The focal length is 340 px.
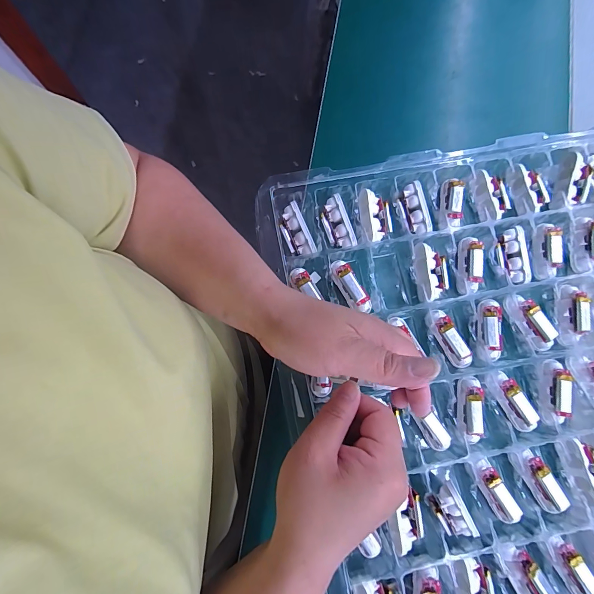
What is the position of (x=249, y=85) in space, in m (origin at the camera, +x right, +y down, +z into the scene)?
(-0.170, -0.751, 1.192)

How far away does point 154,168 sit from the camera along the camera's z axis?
288 mm

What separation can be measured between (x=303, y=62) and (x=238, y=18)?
0.37 m

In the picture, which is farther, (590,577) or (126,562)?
(590,577)

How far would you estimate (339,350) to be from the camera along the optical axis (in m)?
0.20

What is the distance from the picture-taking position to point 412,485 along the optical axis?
307 mm

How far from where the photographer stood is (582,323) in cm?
32.8

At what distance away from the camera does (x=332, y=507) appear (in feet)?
0.65

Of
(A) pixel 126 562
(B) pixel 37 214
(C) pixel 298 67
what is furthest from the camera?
(C) pixel 298 67

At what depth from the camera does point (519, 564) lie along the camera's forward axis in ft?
0.94

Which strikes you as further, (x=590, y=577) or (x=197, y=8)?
(x=197, y=8)

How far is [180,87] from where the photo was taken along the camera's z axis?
3.888ft

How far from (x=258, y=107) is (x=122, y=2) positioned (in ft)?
2.31

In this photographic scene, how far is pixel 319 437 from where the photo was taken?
21.9cm

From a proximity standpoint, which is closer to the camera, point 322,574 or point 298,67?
point 322,574

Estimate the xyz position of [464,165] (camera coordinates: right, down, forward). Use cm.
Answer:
(17.9, -14.1, 35.9)

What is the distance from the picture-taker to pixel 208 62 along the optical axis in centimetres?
120.1

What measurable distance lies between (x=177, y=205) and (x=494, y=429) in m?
0.36

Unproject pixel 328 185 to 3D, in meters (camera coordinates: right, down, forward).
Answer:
(0.034, -0.118, 0.353)

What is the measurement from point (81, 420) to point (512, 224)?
411 millimetres

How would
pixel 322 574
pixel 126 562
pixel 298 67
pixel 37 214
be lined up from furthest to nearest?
pixel 298 67, pixel 322 574, pixel 126 562, pixel 37 214

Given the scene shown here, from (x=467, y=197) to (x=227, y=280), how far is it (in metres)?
0.29

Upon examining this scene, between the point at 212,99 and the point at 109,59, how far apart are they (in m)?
0.42
